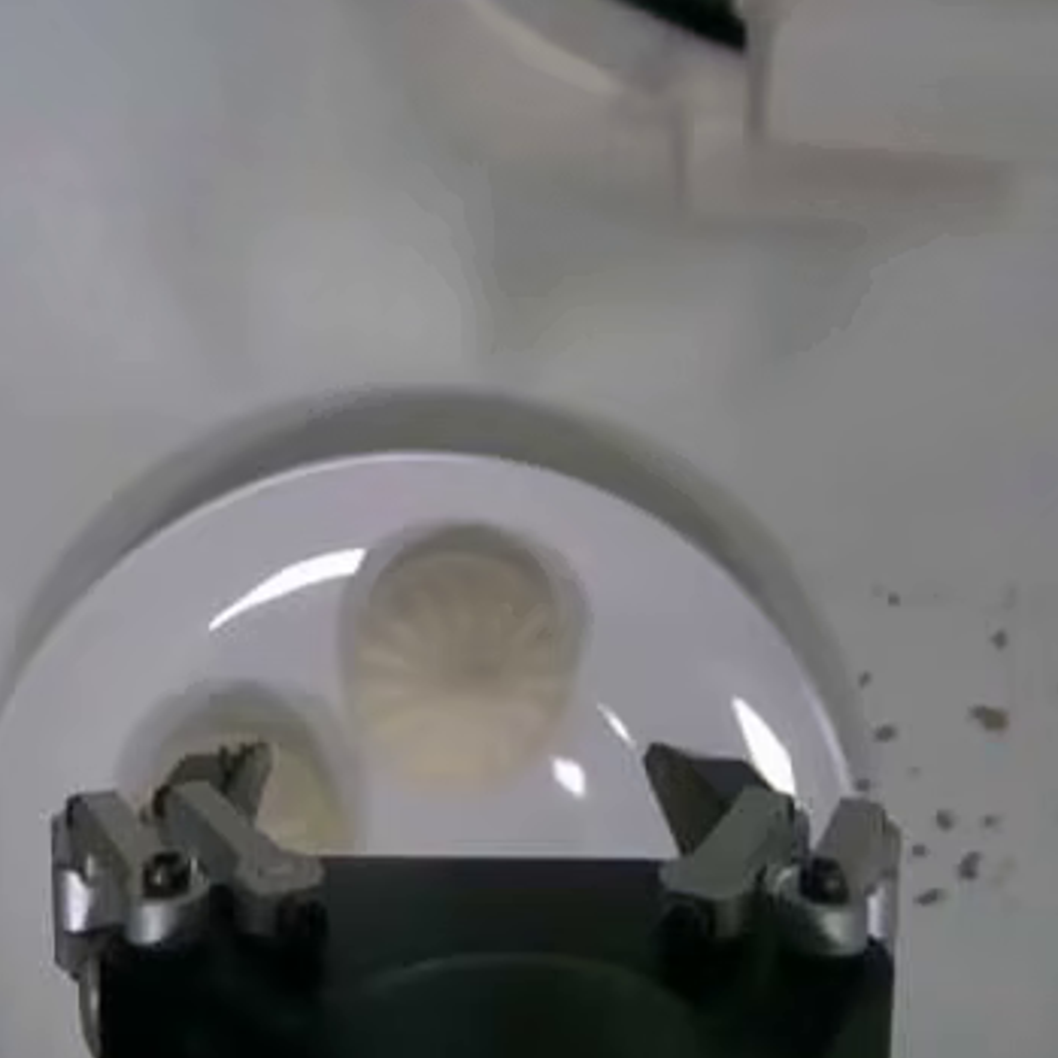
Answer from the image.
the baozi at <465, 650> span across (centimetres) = 8.4
